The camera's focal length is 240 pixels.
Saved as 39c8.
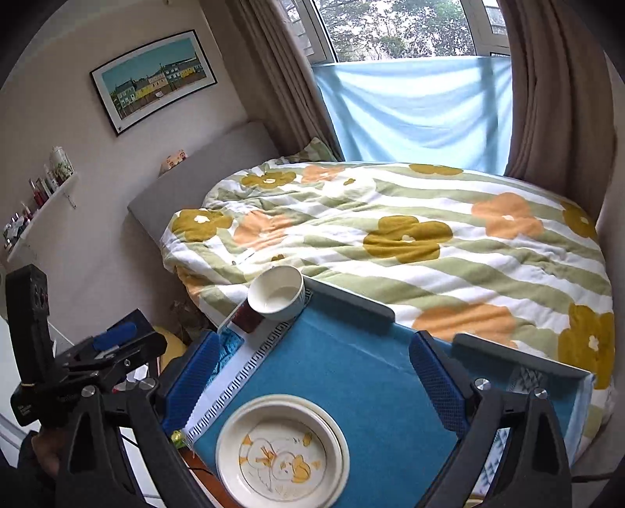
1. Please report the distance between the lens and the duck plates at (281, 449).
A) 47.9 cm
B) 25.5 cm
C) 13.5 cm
B) 25.5 cm
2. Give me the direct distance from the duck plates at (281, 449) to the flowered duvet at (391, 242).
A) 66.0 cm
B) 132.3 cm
A) 66.0 cm
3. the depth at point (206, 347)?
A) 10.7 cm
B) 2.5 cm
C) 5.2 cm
A) 10.7 cm
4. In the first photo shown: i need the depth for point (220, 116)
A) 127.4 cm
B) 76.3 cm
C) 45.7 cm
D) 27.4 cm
A) 127.4 cm
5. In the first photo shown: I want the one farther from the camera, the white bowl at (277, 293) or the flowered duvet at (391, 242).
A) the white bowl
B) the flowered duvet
B) the flowered duvet
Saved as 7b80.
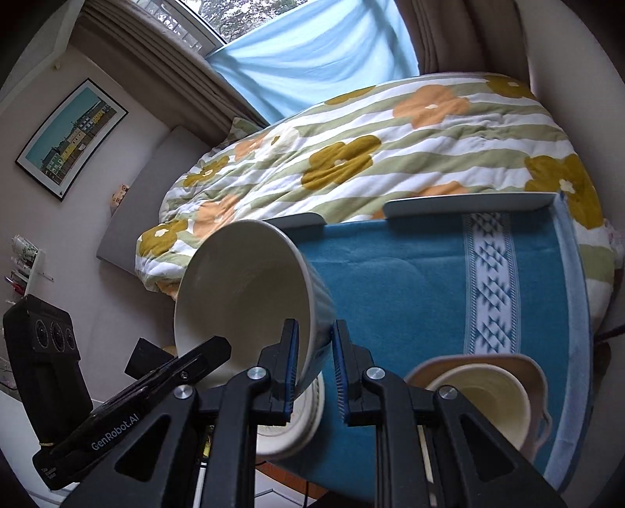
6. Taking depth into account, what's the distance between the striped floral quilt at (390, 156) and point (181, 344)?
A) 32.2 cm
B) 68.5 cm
B) 68.5 cm
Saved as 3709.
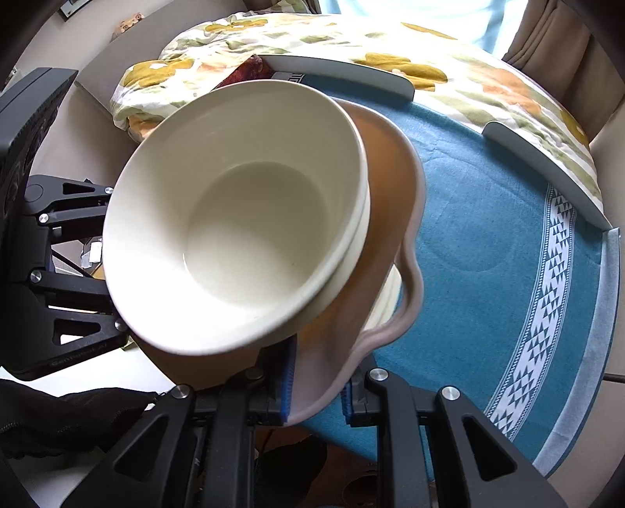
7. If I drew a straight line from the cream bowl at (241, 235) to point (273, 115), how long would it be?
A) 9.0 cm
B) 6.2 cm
B) 6.2 cm
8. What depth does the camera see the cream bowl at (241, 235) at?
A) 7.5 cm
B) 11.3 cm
B) 11.3 cm
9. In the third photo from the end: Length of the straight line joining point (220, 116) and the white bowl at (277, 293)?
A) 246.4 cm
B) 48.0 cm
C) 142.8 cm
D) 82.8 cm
C) 142.8 cm
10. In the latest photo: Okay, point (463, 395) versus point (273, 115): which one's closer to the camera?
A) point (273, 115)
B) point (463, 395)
B) point (463, 395)
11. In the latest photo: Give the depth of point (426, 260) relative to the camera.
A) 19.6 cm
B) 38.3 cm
A) 19.6 cm
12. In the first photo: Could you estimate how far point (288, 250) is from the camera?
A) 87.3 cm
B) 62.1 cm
A) 87.3 cm
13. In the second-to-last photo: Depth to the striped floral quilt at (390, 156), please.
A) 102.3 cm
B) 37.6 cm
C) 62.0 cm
C) 62.0 cm
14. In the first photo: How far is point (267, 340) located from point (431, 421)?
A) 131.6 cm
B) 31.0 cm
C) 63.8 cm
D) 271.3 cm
B) 31.0 cm
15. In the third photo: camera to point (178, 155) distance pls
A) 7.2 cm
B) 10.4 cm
B) 10.4 cm
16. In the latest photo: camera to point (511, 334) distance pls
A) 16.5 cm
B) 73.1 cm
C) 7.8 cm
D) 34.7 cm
A) 16.5 cm
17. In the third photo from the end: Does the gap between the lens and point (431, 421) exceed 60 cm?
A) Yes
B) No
B) No
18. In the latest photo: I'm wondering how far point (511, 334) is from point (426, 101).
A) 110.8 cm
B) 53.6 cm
B) 53.6 cm
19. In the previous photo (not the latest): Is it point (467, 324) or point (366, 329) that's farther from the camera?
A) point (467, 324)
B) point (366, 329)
B) point (366, 329)
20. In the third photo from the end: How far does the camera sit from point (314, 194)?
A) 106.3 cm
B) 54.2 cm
A) 106.3 cm
